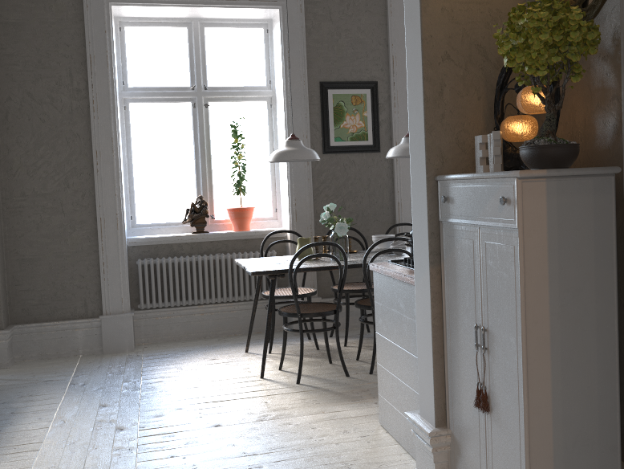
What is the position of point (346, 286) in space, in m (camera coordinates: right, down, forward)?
(0.28, 0.42, 5.81)

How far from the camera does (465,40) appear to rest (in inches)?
109

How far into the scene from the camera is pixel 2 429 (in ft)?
13.2

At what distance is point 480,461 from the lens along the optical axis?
8.32 ft

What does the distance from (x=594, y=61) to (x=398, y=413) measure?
73.8 inches

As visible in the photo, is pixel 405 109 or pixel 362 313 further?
pixel 405 109

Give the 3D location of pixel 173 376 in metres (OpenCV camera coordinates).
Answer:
(-0.96, 0.98, 4.97)

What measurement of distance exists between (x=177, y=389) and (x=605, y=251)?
124 inches

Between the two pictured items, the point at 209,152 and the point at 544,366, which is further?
the point at 209,152

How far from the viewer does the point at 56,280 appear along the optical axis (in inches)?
225

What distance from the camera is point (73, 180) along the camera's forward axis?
224 inches

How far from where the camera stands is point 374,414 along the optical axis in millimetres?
3920

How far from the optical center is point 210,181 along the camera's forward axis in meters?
6.32

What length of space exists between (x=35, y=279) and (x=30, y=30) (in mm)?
1925

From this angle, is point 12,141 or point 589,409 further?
point 12,141

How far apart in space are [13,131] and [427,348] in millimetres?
4079

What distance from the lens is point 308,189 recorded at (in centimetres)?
608

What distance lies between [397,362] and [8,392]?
9.24 feet

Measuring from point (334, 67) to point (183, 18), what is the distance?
138 centimetres

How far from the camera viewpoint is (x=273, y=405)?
4177 millimetres

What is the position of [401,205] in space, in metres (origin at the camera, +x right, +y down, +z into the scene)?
(0.79, -0.25, 6.27)

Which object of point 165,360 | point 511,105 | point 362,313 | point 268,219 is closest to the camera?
point 511,105

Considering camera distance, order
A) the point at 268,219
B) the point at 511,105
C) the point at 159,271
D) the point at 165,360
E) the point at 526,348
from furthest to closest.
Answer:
the point at 268,219 > the point at 159,271 > the point at 165,360 > the point at 511,105 > the point at 526,348
